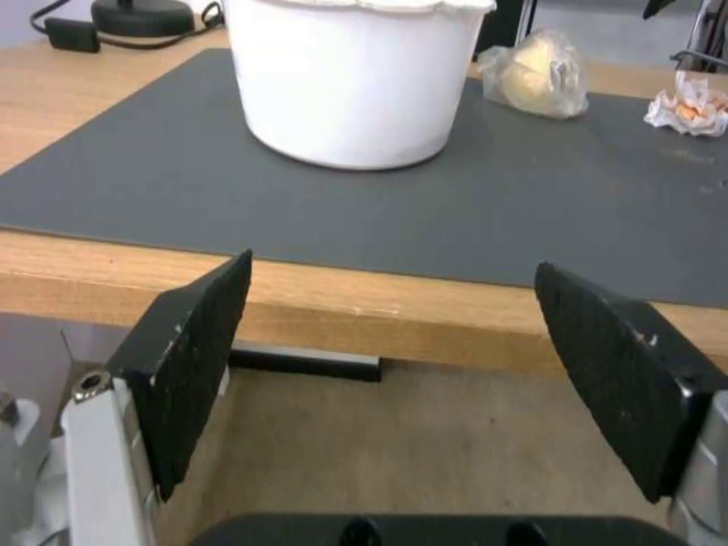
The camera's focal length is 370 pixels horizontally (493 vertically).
### From this vantage point, how far off is the crumpled white tissue at 687,107? [inches] Roughly is fine. Number only.
17

### From this vantage point, how far off is the white bowl at 357,75? [inches] Roughly is fine. Number only.
9

### From this vantage point, how far off is the spot at pixel 633,242? [inches] Roughly is fine. Number only.
10

### From this vantage point, how far off is the spot at pixel 332,378? [inches] Roughly is fine. Number only.
46

### From this vantage point, how far off is the spot at pixel 633,92? [inches] Roughly is fine. Number only.
22

### From this vantage point, how far off is the spot at pixel 395,128? [inches] Roughly is fine. Number only.
10

### Need depth of the spot at pixel 447,108 from the camera. [inches] Roughly is fine. Number only.
11

### How far does the spot at pixel 166,208 lie from the point of view of this shot? [inches] Roughly is fine. Number only.
9

